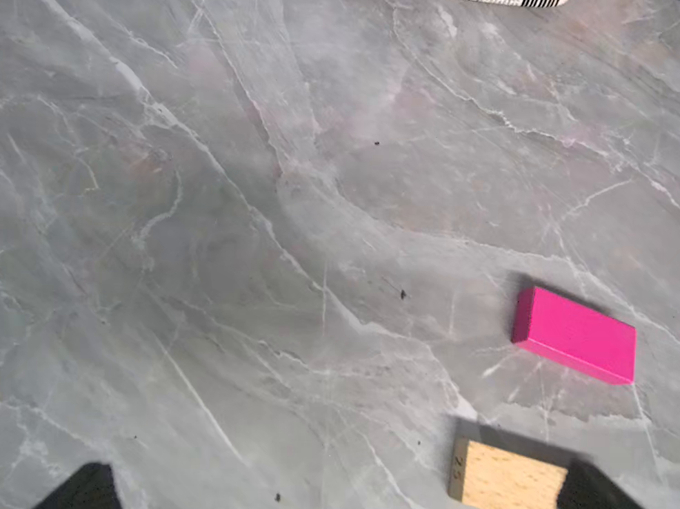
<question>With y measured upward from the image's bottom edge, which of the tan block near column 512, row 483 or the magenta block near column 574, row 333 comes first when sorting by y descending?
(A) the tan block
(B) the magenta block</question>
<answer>(B)</answer>
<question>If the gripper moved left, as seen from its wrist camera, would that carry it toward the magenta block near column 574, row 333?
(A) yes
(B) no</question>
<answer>(B)</answer>
